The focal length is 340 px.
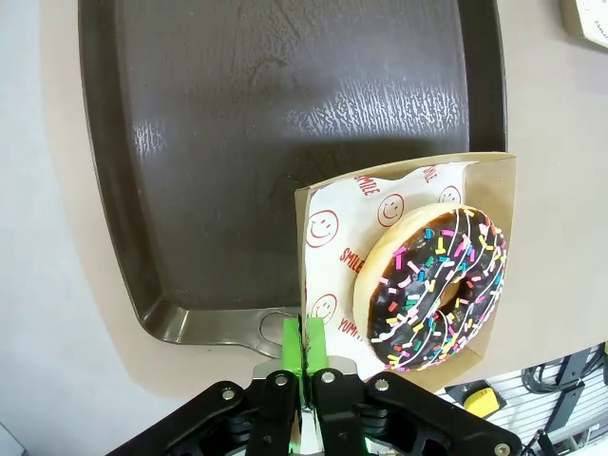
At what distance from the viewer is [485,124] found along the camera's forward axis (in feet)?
0.675

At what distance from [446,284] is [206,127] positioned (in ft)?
0.600

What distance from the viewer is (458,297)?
16.4cm

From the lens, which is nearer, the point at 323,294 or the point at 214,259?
the point at 323,294

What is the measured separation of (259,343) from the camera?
0.261m

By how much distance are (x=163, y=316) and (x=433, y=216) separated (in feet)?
0.759

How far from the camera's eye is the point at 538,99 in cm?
21.0

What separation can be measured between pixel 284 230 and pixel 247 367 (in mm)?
144

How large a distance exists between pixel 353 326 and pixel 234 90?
0.552ft

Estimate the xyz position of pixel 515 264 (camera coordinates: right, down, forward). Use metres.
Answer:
(0.185, 0.028, 0.259)

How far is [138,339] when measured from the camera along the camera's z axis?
30.0 cm

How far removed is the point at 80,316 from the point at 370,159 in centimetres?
31.7

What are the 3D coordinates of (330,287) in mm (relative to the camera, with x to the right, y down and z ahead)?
(12, 24, 150)

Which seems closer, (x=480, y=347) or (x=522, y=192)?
(x=480, y=347)

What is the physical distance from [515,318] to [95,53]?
422mm

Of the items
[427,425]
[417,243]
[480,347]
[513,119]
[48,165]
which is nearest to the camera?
[427,425]

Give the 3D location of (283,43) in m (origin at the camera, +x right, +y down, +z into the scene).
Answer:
(-0.013, -0.125, 0.205)

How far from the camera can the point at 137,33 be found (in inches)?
7.94

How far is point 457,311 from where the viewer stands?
6.46 inches

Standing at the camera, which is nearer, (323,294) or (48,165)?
(323,294)

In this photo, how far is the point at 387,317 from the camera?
0.483 ft

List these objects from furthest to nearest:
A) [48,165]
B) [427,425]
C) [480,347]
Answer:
[48,165] > [480,347] > [427,425]

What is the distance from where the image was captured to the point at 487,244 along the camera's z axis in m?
0.154
